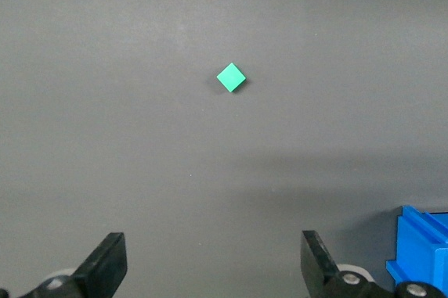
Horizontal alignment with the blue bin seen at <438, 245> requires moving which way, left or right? right
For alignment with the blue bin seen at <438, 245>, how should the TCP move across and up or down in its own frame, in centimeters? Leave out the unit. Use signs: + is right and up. [32.3, -12.8]
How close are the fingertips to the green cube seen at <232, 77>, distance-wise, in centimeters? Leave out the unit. 39.7
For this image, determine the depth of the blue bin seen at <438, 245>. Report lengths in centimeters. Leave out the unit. 45.9
